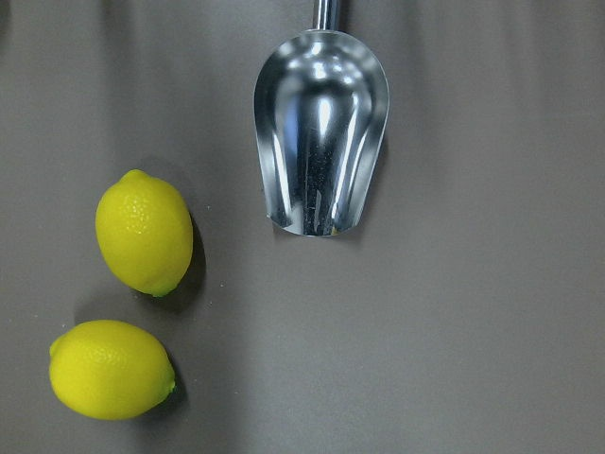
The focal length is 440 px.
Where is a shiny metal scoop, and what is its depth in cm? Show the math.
Position in the image: (322, 89)
Edge pixels: (255, 117), (386, 117)
Span in pixels = 386 − 255 = 131 px
Physical span ≈ 9.6 cm
Depth = focal length × physical span ÷ span in pixels = 440 × 9.6 ÷ 131 = 32.2 cm
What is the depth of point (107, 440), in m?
0.36
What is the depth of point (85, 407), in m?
0.30
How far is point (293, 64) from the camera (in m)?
0.31
